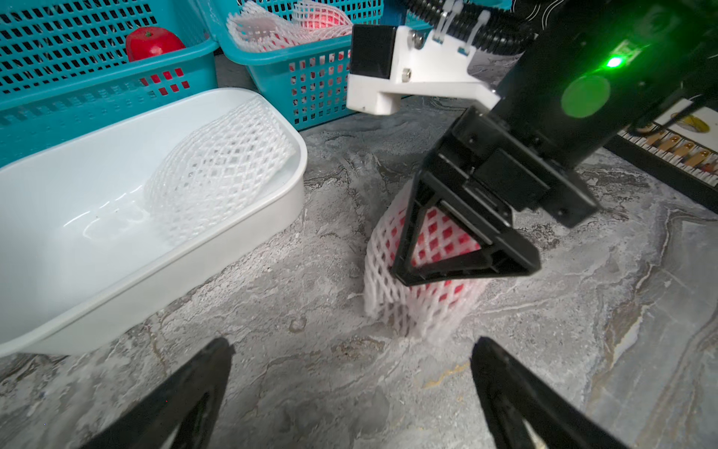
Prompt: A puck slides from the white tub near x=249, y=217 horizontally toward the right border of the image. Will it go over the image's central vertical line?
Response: Yes.

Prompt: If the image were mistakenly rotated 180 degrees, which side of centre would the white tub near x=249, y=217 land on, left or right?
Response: Right.

